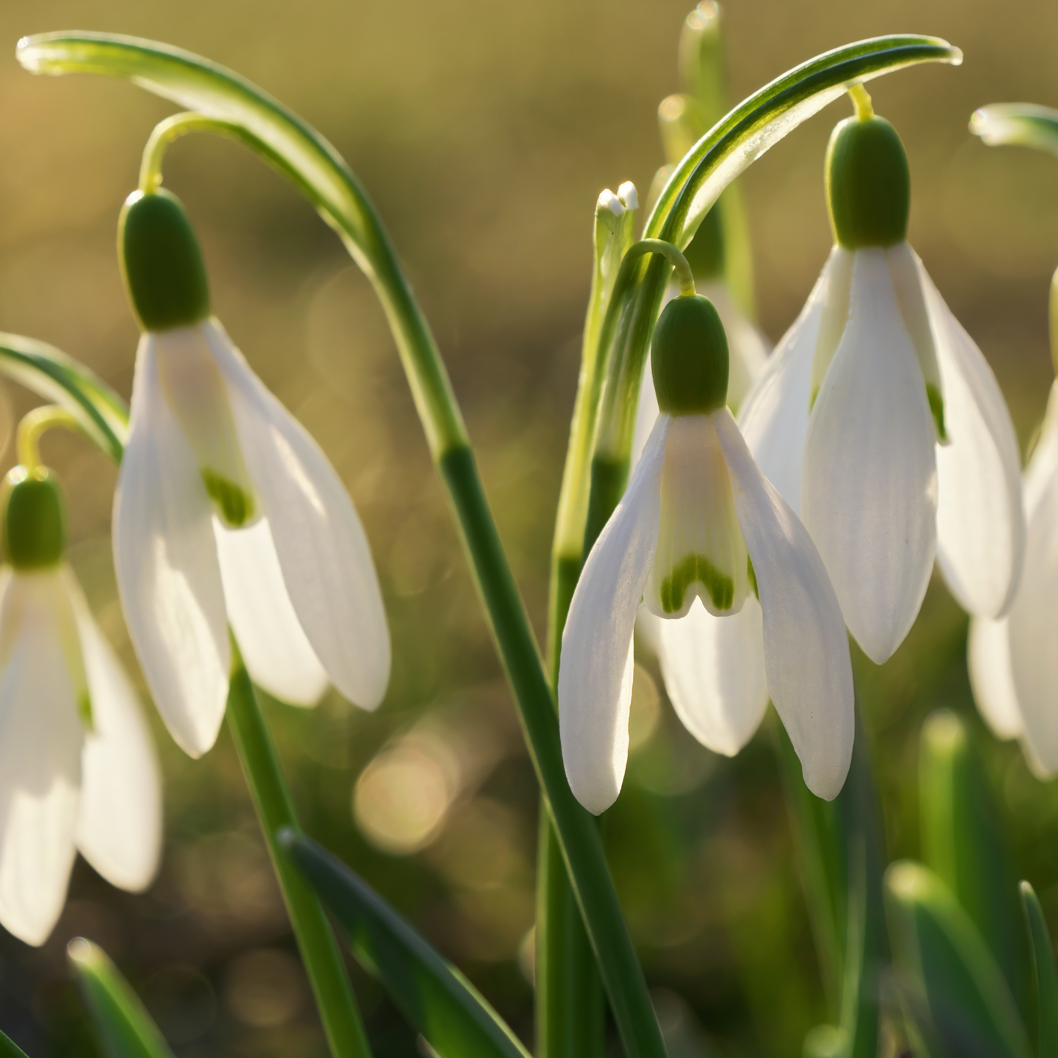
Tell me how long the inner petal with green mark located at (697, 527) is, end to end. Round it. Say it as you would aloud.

One centimetre.

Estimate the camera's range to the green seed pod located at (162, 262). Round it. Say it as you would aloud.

Eleven centimetres.

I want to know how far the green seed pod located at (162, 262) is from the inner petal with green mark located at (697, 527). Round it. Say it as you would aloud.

Three centimetres.

